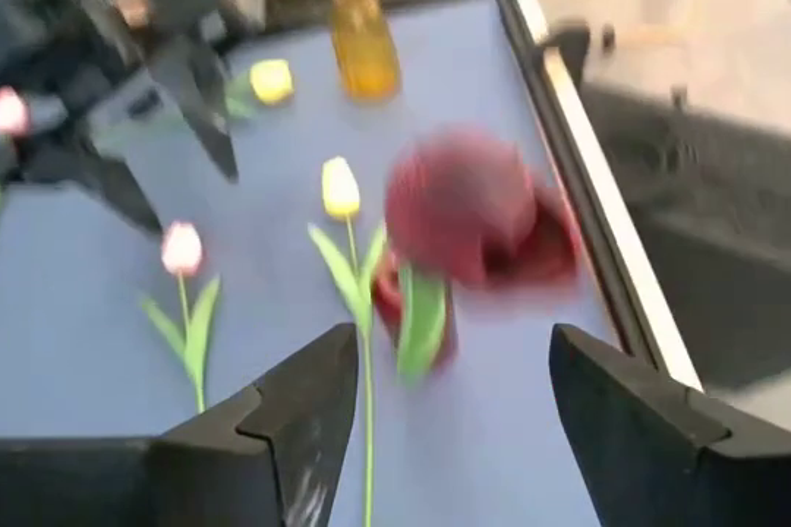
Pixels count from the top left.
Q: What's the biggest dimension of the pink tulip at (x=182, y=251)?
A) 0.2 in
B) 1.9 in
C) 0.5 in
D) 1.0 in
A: B
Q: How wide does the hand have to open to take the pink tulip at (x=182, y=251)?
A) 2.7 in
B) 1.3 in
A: B
